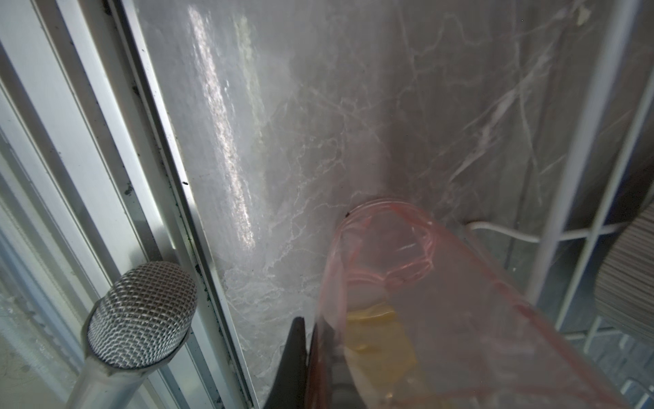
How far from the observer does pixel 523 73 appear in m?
0.111

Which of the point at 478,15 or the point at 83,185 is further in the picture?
the point at 83,185

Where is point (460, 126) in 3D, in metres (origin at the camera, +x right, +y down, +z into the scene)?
(0.073, -0.035, 0.120)

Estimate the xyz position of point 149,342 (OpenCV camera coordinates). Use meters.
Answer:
(-0.082, 0.065, 0.111)

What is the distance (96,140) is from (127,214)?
0.040 meters

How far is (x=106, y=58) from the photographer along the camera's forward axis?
0.339 ft

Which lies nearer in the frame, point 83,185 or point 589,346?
point 83,185

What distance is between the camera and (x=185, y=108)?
0.362ft

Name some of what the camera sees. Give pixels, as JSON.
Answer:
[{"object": "pink tumbler", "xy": [442, 301]}]

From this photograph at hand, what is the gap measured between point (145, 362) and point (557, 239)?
249 mm

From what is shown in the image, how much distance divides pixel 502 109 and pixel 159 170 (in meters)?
0.185

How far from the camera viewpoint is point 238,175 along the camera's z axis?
0.124 m

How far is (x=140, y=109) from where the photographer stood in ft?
0.377

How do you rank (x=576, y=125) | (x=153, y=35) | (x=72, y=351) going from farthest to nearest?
(x=72, y=351) > (x=576, y=125) > (x=153, y=35)

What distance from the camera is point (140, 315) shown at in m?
0.108

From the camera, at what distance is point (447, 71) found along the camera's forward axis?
0.359ft

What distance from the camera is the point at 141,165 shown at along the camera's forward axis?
0.121 meters

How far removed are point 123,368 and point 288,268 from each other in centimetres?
9.0
